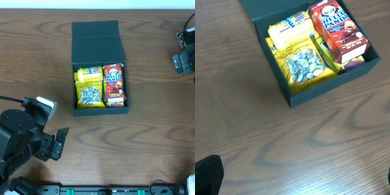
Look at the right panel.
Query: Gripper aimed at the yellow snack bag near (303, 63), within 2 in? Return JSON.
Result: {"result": true}
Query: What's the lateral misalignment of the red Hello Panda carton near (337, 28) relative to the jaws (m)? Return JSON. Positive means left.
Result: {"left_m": -0.063}
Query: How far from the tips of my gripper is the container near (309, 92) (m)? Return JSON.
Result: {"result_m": 0.253}
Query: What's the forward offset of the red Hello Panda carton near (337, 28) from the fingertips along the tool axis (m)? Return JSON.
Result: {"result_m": 0.315}
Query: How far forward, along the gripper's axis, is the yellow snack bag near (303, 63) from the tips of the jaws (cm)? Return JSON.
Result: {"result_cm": 32.0}
